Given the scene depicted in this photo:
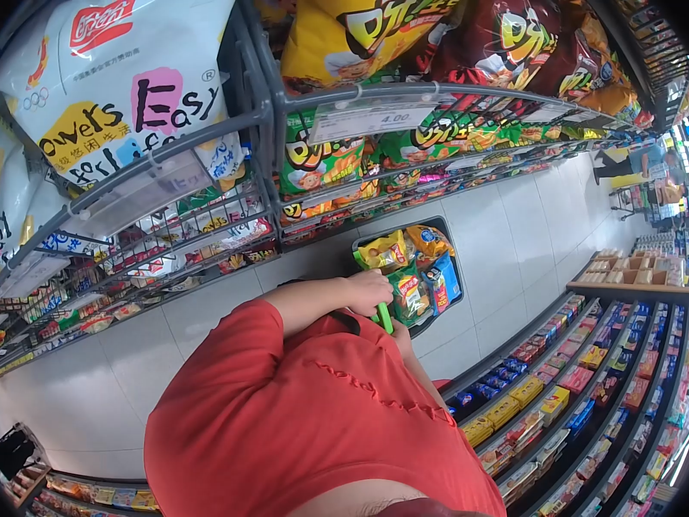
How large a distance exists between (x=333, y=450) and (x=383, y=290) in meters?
0.401

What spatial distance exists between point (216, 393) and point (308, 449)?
0.302ft

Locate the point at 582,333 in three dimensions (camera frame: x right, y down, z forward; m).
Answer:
(1.759, 0.537, 1.292)

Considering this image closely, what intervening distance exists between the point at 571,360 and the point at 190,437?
6.491 ft

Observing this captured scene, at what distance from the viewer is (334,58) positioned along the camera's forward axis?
5.87 inches

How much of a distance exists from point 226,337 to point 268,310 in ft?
0.286

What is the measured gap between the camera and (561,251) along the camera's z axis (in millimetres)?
1916

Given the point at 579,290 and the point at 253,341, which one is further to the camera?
the point at 579,290

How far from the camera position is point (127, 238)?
0.514 meters

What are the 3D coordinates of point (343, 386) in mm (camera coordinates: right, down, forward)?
(-1, 133, 253)

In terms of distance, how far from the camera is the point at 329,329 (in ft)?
1.430

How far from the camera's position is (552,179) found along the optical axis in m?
1.851

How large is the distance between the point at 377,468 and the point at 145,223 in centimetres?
60.5

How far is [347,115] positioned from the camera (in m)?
0.158

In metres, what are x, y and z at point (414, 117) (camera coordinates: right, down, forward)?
(0.058, -0.117, 0.192)

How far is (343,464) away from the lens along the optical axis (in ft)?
0.564

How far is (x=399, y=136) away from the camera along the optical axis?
419mm

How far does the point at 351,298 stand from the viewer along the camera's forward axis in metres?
0.512

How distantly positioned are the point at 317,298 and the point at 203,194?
26.8 cm
